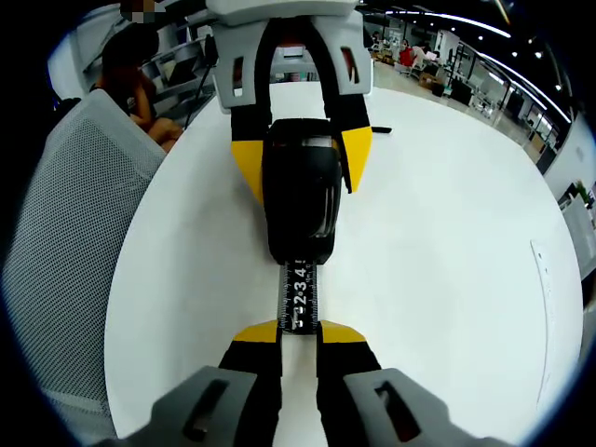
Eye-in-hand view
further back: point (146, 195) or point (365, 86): Point (146, 195).
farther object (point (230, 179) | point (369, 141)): Point (230, 179).
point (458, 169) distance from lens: 21.2 cm.
